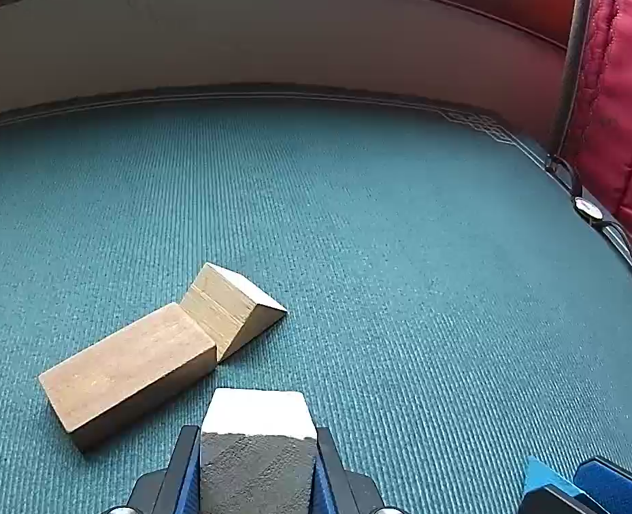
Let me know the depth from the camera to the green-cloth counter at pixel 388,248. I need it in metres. About 0.222 m
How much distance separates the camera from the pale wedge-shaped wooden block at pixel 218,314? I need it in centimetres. About 15.2 cm
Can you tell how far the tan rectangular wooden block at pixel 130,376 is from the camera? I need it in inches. About 4.8 in
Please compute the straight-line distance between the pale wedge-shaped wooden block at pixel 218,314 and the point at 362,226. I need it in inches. About 4.3 in
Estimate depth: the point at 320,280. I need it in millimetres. About 194 mm
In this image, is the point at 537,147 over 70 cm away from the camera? No
